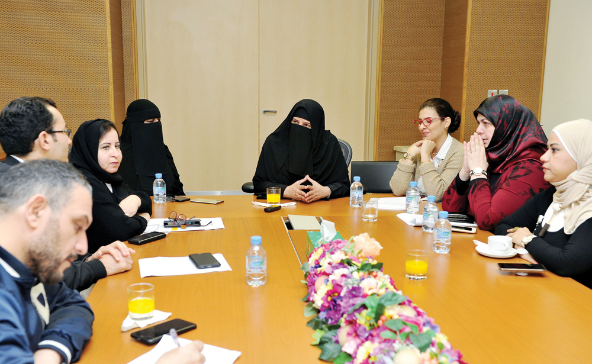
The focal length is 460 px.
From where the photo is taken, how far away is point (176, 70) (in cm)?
511

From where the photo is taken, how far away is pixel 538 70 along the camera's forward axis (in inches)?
169

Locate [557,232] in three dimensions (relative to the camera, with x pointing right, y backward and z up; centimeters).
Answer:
(106, -187, -20)

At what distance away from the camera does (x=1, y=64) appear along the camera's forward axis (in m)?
3.96

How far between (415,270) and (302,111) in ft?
6.27

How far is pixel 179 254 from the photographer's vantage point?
1.88 metres

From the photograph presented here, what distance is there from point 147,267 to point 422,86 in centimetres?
414

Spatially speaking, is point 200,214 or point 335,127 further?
point 335,127

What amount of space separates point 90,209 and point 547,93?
4.29m

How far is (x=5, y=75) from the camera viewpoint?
3.98m

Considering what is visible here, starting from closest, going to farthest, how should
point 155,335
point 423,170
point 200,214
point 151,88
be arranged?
point 155,335
point 200,214
point 423,170
point 151,88

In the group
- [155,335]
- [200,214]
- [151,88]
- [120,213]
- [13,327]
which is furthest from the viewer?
[151,88]

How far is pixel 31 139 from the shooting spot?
6.80 feet

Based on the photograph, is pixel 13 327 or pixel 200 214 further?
pixel 200 214

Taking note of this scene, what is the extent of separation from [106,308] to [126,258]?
0.33 m

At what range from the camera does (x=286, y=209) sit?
276 centimetres

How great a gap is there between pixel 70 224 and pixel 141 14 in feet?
14.8

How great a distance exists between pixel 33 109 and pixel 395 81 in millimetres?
3876

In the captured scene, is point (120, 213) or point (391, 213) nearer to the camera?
point (120, 213)

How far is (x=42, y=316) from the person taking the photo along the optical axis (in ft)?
3.77

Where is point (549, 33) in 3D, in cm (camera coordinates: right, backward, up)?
(230, -420, 135)

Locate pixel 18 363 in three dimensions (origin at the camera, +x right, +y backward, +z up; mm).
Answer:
(-534, -890, -348)

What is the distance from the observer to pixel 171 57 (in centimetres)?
509
